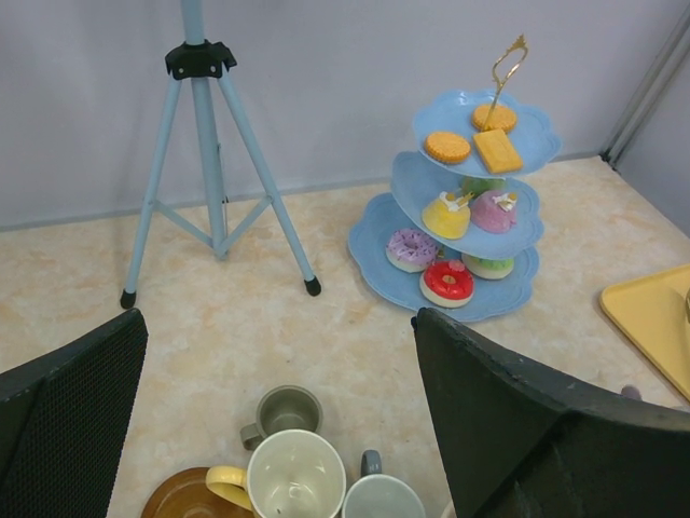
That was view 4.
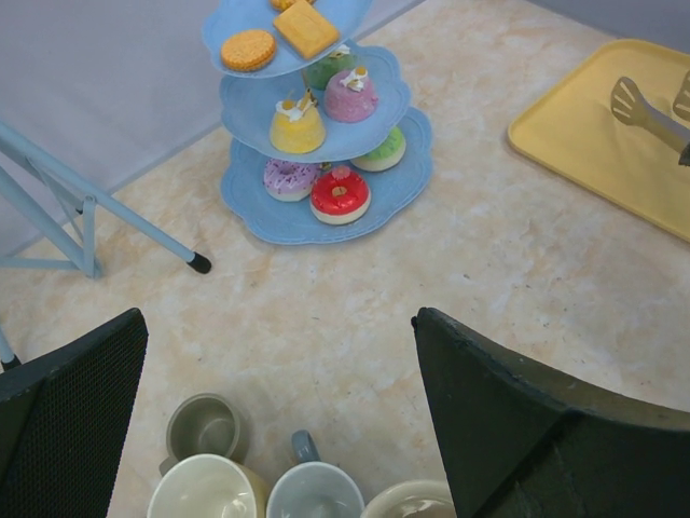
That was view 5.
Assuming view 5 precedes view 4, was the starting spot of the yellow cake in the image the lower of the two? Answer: No
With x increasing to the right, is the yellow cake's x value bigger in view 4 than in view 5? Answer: Yes
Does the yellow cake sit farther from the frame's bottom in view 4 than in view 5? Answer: No
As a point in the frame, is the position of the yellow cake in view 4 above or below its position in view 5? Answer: Below
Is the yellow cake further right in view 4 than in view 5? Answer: Yes
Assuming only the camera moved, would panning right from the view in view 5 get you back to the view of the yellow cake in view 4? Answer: No
